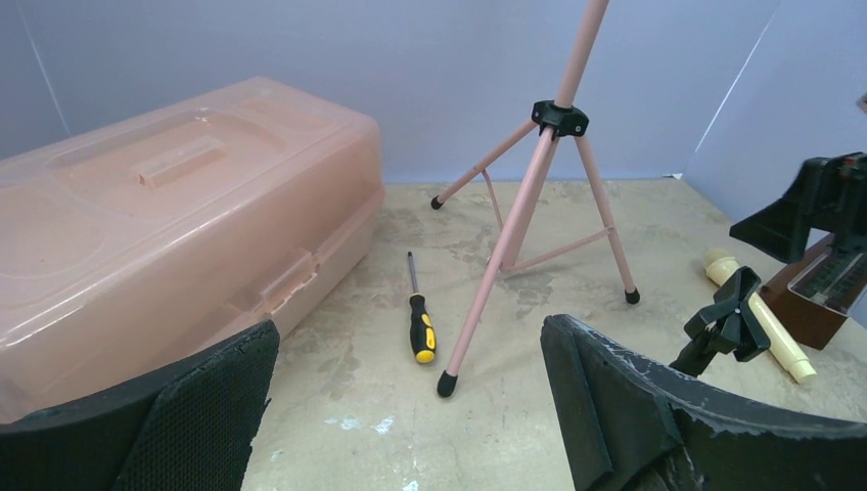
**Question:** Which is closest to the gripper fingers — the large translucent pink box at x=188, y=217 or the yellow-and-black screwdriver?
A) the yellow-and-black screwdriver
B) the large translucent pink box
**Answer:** B

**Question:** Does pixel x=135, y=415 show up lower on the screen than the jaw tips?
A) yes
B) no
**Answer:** A

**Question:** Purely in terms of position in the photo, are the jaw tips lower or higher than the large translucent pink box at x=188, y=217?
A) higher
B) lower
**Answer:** B

